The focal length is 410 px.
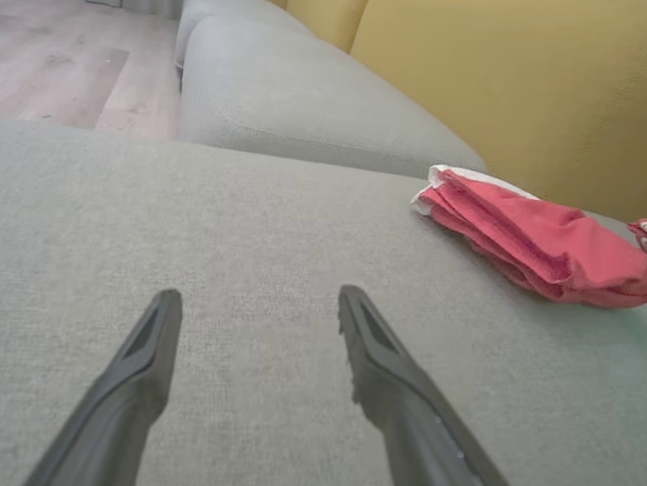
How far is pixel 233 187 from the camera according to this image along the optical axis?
13.48 inches

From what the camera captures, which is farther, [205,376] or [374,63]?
[374,63]

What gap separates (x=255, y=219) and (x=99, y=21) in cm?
294.8

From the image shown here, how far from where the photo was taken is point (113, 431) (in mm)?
62

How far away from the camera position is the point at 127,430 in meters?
0.065

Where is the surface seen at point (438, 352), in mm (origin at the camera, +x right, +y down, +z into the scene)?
(69, 66, 254)

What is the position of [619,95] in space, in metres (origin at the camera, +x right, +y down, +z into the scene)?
(0.470, -0.235, 0.722)

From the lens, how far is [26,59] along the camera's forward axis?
1554mm

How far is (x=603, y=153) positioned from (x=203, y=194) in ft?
2.388

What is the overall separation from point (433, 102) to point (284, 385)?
105.5cm

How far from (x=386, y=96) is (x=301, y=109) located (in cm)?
32.9

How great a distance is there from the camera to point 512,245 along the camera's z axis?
13.07 inches

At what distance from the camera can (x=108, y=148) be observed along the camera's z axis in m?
0.344

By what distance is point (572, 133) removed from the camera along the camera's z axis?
769 mm

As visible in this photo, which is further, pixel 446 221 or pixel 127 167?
pixel 446 221

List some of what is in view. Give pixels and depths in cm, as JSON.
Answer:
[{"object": "yellow backrest", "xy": [556, 74], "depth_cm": 80.7}]

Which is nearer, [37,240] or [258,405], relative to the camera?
[258,405]

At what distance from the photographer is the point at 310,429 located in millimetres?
186
